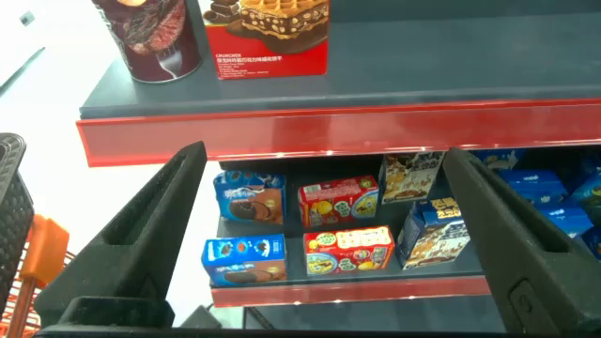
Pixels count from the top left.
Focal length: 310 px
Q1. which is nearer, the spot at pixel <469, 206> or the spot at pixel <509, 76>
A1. the spot at pixel <469, 206>

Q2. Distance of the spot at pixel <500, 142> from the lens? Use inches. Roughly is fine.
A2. 10 in

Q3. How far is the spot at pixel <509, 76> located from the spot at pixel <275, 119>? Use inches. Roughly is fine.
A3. 7 in

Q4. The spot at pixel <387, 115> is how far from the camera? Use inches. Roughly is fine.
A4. 9 in

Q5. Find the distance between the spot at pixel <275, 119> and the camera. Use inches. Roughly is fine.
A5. 9 in

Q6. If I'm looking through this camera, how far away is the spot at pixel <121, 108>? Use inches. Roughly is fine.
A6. 9 in

